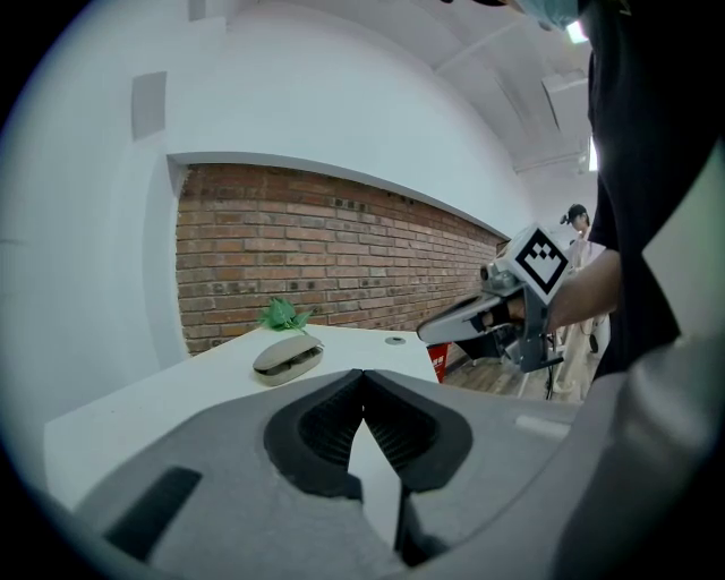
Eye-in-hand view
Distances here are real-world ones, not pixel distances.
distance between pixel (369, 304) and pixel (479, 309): 0.80 m.
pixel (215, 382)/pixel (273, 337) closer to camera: Pixel (215, 382).
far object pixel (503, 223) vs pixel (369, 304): Pixel (503, 223).
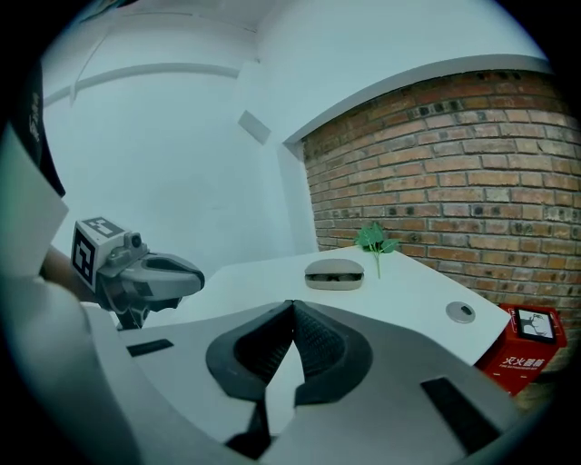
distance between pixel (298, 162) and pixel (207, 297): 0.90 m.
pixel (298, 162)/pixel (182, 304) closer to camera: Pixel (182, 304).
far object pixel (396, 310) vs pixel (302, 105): Pixel (302, 105).
